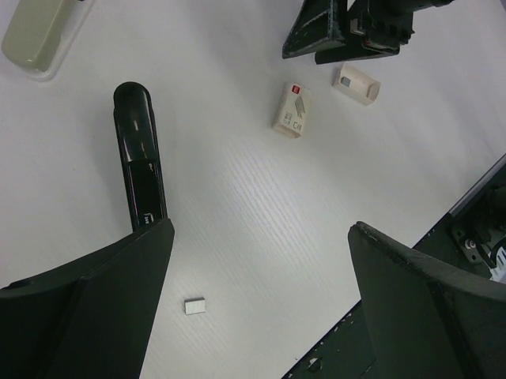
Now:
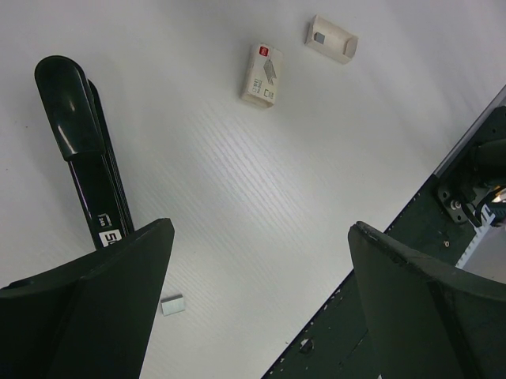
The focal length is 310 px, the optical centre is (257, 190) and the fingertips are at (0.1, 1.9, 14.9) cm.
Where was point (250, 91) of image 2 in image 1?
[281, 122]
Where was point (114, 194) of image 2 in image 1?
[159, 197]
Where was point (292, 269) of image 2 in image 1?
[306, 287]
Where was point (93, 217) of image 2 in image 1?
[139, 215]
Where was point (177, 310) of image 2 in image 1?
[198, 311]
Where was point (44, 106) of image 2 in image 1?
[115, 120]
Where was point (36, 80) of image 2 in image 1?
[114, 99]
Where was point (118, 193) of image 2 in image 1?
[162, 198]
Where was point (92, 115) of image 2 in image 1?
[152, 130]
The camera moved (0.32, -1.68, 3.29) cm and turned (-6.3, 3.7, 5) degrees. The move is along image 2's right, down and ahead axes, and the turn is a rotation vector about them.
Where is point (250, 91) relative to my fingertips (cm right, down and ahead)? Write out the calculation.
Same point in image 1: (281, 122)
Lens distortion: small
Without the rotation = (281, 122) rotated by (6.3, -3.7, -5) degrees = (254, 84)
Shift in y = 84 − 91 = -7 px, too small to triangulate
Depth ≈ 28.7 cm
Right of the camera = (x − centre x) × depth / focal length = (250 − 257) × 28.7 / 310 = -0.6 cm
Down from the camera = (y − centre y) × depth / focal length = (91 − 190) × 28.7 / 310 = -9.2 cm
Offset = (right, down, depth) − fingertips = (-0.6, -9.2, 28.7) − (0.1, 1.9, 14.9) = (-0.7, -11.1, 13.8) cm
Between the fingers? no
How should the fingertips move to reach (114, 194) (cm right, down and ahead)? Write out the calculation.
Same point in image 1: (159, 197)
Lens distortion: small
Without the rotation = (159, 197) rotated by (6.3, -3.7, -5) degrees = (136, 172)
Shift in x = 136 − 114 = 22 px
Pixels from centre = 136 − 257 = -121 px
Depth = (focal length × move right − pixels from centre × move ahead) / shift = (310 × 0.32 − (-121) × 3.29) / 22 = (99.2 − (-398.09)) / 22 = 497.29 / 22 = 22.6 cm
Right of the camera = (x − centre x) × depth / focal length = (114 − 257) × 22.6 / 310 = -10.4 cm
Down from the camera = (y − centre y) × depth / focal length = (194 − 190) × 22.6 / 310 = 0.3 cm
Offset = (right, down, depth) − fingertips = (-10.4, 0.3, 22.6) − (0.1, 1.9, 14.9) = (-10.5, -1.6, 7.7) cm
Between the fingers? no
